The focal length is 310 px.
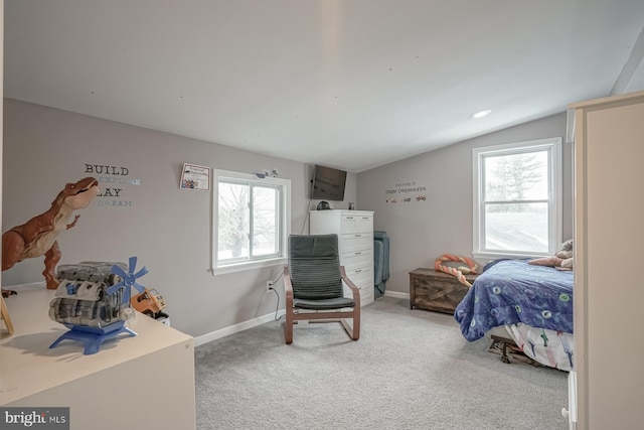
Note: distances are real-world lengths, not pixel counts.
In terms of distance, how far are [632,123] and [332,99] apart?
1856mm

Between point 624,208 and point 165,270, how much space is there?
2.90m

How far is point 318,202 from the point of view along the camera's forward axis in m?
4.34

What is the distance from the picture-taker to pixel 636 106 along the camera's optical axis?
3.24ft

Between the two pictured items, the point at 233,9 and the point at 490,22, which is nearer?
the point at 233,9

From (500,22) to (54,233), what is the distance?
2729 mm

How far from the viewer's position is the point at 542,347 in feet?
7.72

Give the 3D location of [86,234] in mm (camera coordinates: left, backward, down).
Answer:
(1677, -2168, 136)

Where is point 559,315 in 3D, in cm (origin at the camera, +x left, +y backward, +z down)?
(-178, -228, 75)

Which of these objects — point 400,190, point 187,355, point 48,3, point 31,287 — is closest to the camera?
point 187,355

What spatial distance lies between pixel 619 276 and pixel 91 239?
2.89 m

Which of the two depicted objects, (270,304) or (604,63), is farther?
(270,304)

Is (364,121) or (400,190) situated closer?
(364,121)

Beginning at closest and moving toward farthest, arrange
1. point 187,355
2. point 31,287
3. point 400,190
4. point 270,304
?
point 187,355 → point 31,287 → point 270,304 → point 400,190

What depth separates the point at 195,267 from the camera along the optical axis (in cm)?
287

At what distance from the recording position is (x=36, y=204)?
6.45 ft

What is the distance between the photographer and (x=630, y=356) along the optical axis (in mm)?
993

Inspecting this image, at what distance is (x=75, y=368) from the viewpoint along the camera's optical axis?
76cm

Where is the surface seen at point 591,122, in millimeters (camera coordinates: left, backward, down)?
(-918, -1040, -316)

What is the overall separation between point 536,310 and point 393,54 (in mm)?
2179

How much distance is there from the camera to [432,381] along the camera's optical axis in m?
2.28

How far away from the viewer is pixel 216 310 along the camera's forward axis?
9.96ft

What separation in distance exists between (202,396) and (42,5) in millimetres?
2278
